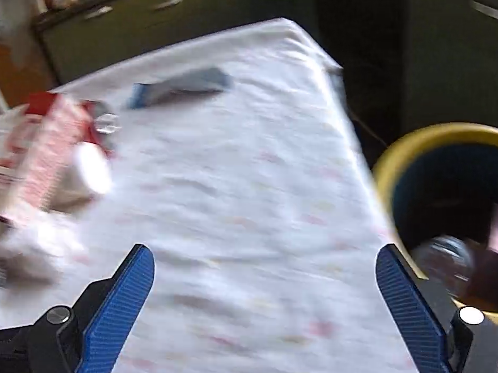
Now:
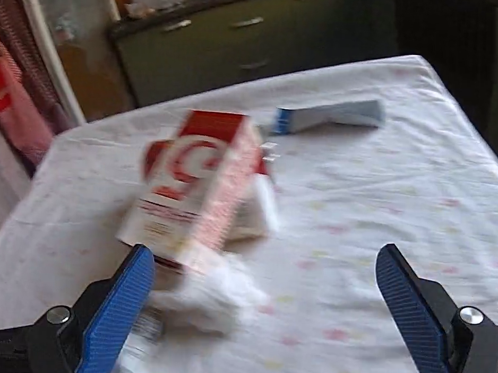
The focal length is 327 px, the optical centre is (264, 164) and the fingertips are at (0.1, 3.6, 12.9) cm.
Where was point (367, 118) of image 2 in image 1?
[209, 83]
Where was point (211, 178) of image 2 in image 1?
[31, 147]
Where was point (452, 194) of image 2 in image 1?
[273, 148]
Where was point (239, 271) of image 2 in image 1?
[64, 227]
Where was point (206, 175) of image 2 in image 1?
[29, 145]
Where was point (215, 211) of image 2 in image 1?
[38, 175]
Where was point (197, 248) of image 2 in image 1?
[22, 206]
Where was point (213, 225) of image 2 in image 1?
[37, 187]
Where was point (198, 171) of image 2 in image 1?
[24, 142]
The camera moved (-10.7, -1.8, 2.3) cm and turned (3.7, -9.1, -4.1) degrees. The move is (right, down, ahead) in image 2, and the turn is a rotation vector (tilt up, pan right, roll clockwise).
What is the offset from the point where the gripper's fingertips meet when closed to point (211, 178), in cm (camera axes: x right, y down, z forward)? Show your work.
In image 1: (31, 147)
Lens distortion: too large to triangulate
Estimated depth ≈ 20.0 cm
Right of the camera = (x - centre x) · depth / focal length = (211 - 264) · 20.0 / 327 = -3.2 cm
Down from the camera = (y - centre y) · depth / focal length = (178 - 164) · 20.0 / 327 = 0.9 cm
Offset = (right, down, depth) - fingertips = (-3.2, 0.9, 20.0) - (0.1, 3.6, 12.9) = (-3.3, -2.7, 7.1) cm
Between the fingers? no
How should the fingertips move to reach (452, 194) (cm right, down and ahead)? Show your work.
In image 1: (273, 148)
Lens distortion: too large to triangulate
Estimated depth ≈ 23.9 cm
Right of the camera ≈ 15.7 cm
Down from the camera ≈ 2.5 cm
Offset = (right, down, depth) - fingertips = (15.7, 2.5, 23.9) - (0.1, 3.6, 12.9) = (15.6, -1.1, 11.0) cm
Between the fingers? no
